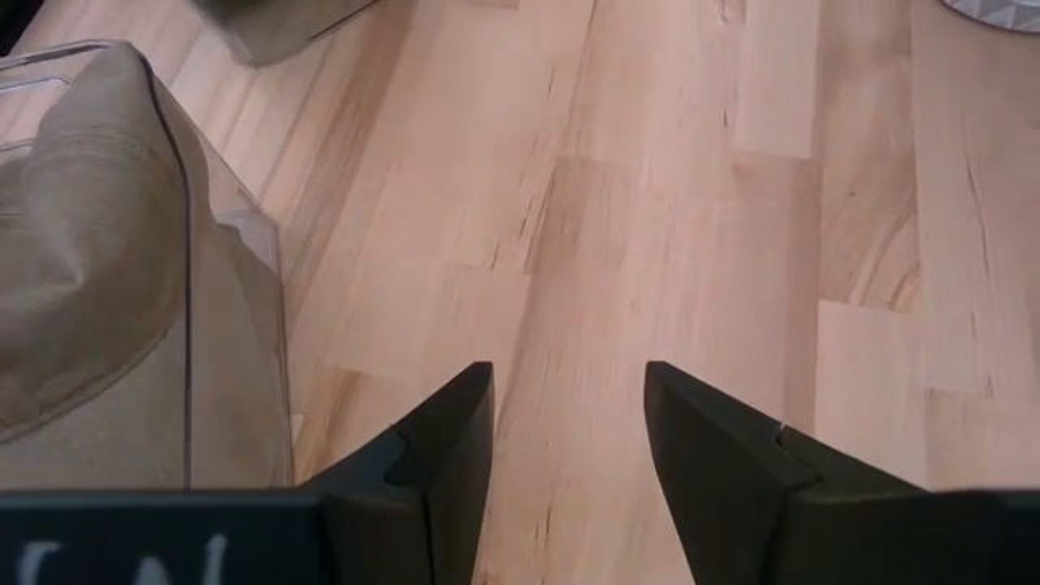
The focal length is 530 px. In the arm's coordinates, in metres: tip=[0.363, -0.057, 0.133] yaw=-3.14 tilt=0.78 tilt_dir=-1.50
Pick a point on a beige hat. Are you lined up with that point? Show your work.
Beige hat: pixel (82, 277)
Spot straight below the gripper: (568, 471)
Error right in the picture ≈ -0.140 m
Error up in the picture ≈ 0.040 m
Picture right, in the arm's axes = (cos(yaw), sin(yaw)) = (cos(-3.14), sin(-3.14)) = (-1.000, -0.002)
Picture up, in the arm's axes = (-sin(yaw), cos(yaw)) = (0.002, -1.000)
Move = error right × picture right + error up × picture up = -0.140 × (-1.000, -0.002) + 0.040 × (0.002, -1.000) = (0.140, -0.040) m
New position = tip + move = (0.363, -0.057) + (0.140, -0.040) = (0.503, -0.097) m
Length of the move = √(0.140² + (-0.040)²) = 0.146 m
Lined up (within 0.02 m)? 0.146 ≥ 0.02, so no
